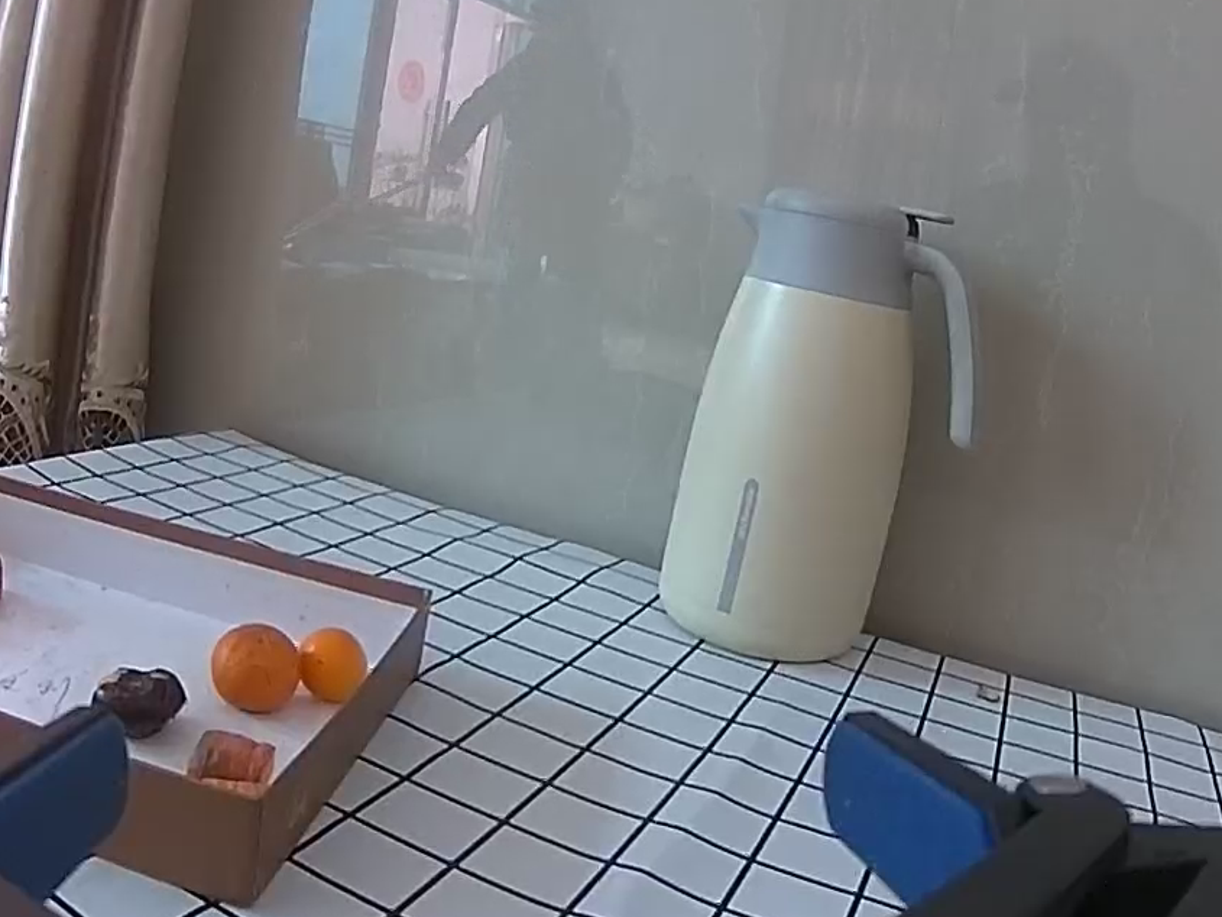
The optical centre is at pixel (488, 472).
Provide the 3D position vector of the cream thermos jug in the camera's frame, axes x right, y down, z forward, in centimeters. Answer: (18.0, -1.6, 59.0)
